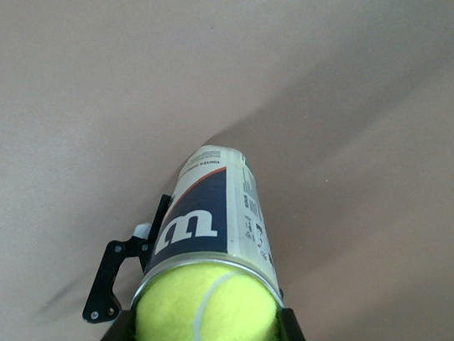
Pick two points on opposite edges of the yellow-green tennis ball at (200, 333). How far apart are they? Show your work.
Physical size ≈ 5.9 cm
Edge pixels: (136, 333), (276, 333)
Size in the image = 276 - 136 = 140 px
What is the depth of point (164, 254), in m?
0.149
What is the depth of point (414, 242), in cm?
38.8
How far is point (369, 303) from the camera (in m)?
0.426
